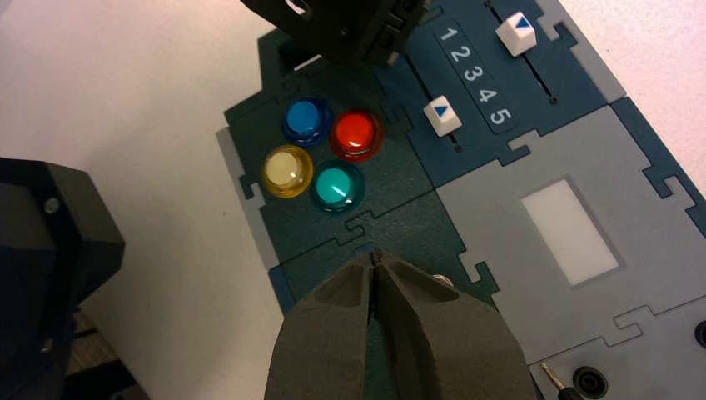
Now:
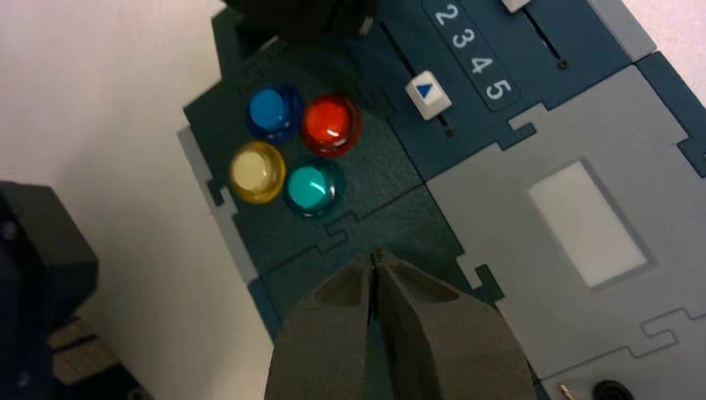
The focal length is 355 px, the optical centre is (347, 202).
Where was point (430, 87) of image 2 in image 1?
[445, 108]
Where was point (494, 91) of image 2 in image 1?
[497, 117]
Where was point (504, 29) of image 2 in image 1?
[507, 69]
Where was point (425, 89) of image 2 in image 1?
[441, 110]
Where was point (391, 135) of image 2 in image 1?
[408, 147]
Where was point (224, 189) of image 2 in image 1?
[254, 184]
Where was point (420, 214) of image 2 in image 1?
[429, 215]
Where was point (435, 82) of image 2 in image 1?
[449, 106]
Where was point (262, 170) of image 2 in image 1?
[292, 169]
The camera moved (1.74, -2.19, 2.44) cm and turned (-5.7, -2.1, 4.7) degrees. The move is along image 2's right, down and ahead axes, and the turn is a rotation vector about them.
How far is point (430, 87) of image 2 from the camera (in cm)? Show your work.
In image 1: (445, 108)
Lens distortion: small
Without the rotation = (445, 108) rotated by (5.7, 2.1, -4.7) degrees = (453, 59)
Parallax in y = 59 - 87 = -28 px
Pixels from centre = 59 - 202 = -143 px
Depth = (focal length * move down - pixels from centre * move ahead) / parallax = (355 * (-2.19) - (-143) * 2.44) / (-28) = (-777.45 - (-348.92)) / (-28) = -428.53 / (-28) = 15.3 cm
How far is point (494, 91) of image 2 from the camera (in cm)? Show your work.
In image 1: (497, 117)
Lens distortion: small
Without the rotation = (497, 117) rotated by (5.7, 2.1, -4.7) degrees = (508, 64)
Parallax in y = 64 - 91 = -27 px
Pixels from centre = 64 - 202 = -138 px
Depth = (focal length * move down - pixels from centre * move ahead) / parallax = (355 * (-2.19) - (-138) * 2.44) / (-27) = (-777.45 - (-336.72)) / (-27) = -440.73 / (-27) = 16.3 cm
